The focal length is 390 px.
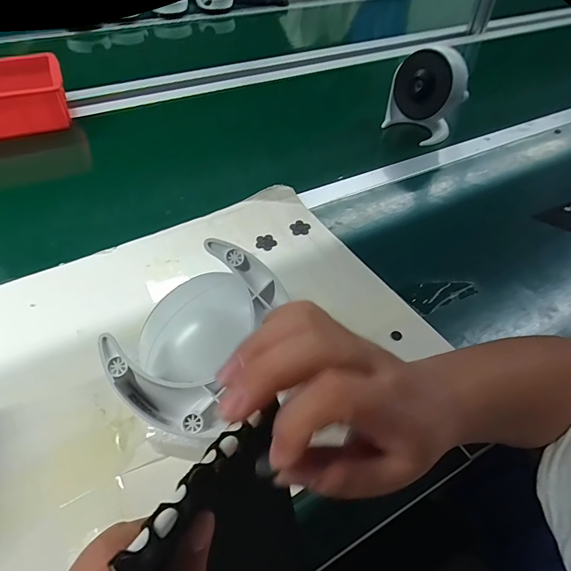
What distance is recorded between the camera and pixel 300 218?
0.514 m

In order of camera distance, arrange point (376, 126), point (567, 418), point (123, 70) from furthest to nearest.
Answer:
point (123, 70) > point (376, 126) > point (567, 418)

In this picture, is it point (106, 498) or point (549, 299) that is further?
point (549, 299)

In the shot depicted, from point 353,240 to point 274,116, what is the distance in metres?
0.465

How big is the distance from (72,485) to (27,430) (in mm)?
70

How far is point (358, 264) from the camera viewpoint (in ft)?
1.512

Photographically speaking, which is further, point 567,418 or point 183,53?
point 183,53

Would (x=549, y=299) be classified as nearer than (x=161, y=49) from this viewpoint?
Yes

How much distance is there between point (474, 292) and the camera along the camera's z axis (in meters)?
0.439

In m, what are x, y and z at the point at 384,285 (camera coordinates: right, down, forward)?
(0.113, 0.000, 0.442)

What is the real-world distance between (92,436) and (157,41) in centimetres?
126.0

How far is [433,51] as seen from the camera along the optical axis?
61.5 cm

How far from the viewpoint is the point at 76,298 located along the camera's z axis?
0.422m

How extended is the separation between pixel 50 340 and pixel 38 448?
112mm

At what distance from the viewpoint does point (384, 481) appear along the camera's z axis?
0.530ft

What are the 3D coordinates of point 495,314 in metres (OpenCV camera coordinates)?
(0.225, 0.031, 0.413)

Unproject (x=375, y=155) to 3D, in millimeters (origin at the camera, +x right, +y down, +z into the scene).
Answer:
(176, -255, 754)

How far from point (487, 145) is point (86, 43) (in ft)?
3.547

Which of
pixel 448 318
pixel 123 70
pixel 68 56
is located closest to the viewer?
pixel 448 318

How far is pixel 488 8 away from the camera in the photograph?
1.081 meters

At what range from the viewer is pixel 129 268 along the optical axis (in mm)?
453

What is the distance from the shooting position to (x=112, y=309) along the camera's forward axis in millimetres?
416

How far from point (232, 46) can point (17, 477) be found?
55.62 inches
